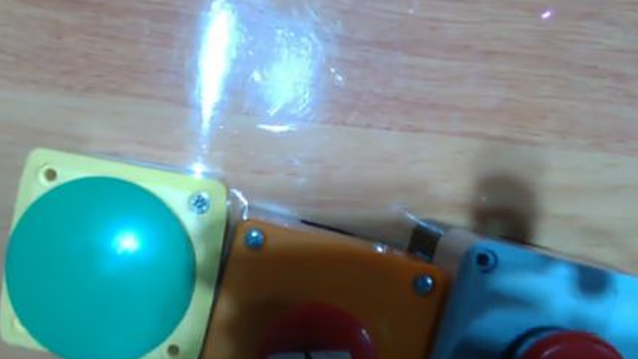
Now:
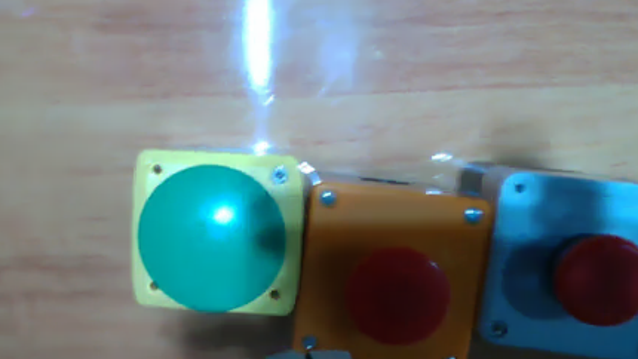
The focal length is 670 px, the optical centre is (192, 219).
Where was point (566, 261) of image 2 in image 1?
moved
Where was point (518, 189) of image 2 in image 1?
moved
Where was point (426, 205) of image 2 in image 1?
moved
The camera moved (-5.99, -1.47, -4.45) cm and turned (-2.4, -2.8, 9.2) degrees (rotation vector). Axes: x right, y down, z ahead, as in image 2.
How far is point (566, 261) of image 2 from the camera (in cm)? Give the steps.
In image 1: it moved, so can't triangulate
Depth by eye ~ 23.6 cm
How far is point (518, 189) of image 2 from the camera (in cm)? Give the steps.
In image 1: it moved, so can't triangulate
Depth by eye ~ 24.7 cm
